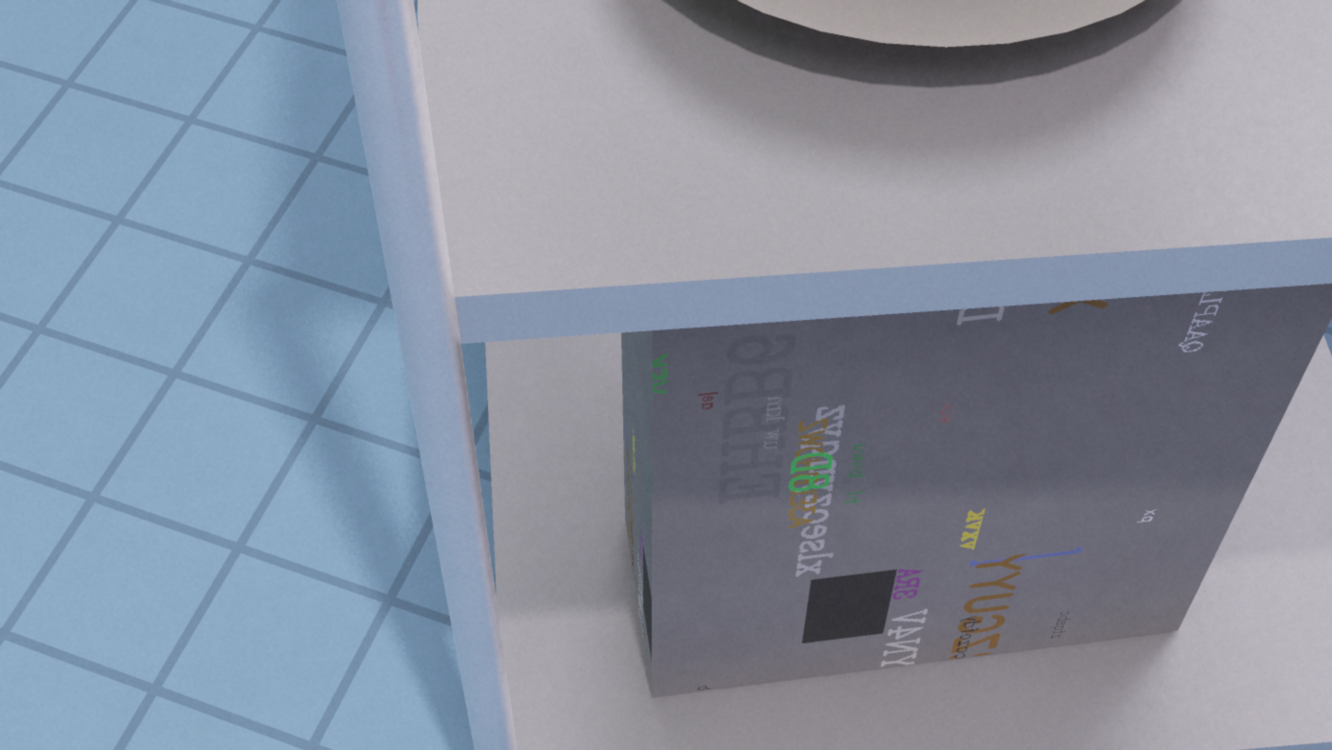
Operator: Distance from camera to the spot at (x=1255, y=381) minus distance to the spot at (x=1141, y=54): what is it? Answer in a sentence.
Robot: Taking the spot at (x=1141, y=54) as the reference, the spot at (x=1255, y=381) is farther away by 8.3 cm.
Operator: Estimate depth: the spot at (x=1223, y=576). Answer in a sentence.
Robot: The distance from the camera to the spot at (x=1223, y=576) comes out to 59.8 cm.
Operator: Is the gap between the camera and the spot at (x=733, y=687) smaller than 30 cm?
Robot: no
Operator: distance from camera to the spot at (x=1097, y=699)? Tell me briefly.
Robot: The scene depth at the spot at (x=1097, y=699) is 57.3 cm.
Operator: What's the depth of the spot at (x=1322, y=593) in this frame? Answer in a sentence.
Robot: The spot at (x=1322, y=593) lies at roughly 59.5 cm from the camera.
